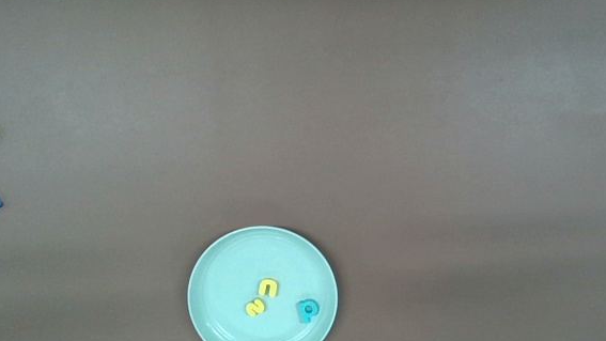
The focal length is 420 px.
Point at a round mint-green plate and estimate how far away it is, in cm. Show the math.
Location: (255, 329)
Edge pixels: (188, 297), (337, 297)
Size in the image = 337 − 188 = 149 px
True size ≈ 19.6 cm
Depth = focal length × true size / size in the image = 420 × 19.6 / 149 = 55.2 cm
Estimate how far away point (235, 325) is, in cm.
57.0
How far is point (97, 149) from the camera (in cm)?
53.7
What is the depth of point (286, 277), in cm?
56.3
